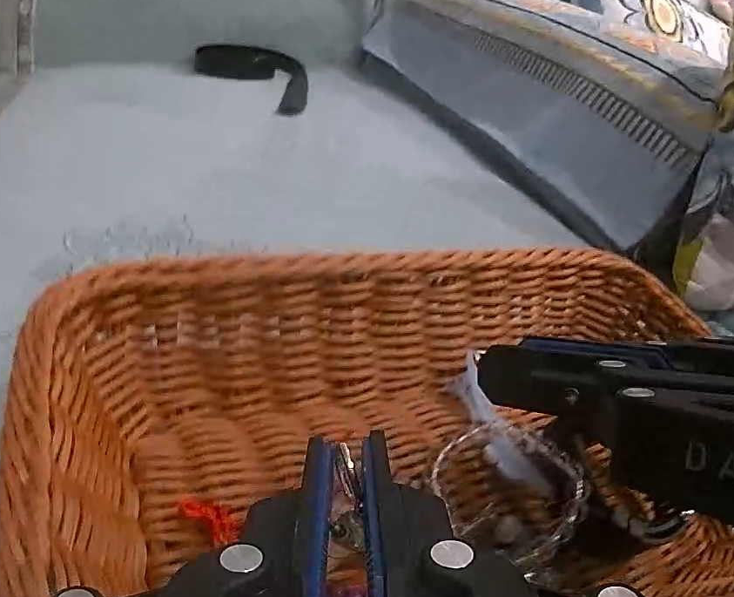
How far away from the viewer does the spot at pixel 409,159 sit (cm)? 55.0
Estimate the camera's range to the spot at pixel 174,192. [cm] 38.5
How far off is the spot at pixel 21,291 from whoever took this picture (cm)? 25.4
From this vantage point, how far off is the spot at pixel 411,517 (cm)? 9.1
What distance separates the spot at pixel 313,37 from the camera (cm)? 92.0
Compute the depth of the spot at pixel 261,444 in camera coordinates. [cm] 19.7
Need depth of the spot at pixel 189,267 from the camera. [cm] 18.9
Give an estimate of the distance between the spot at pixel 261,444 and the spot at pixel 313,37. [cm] 90.9
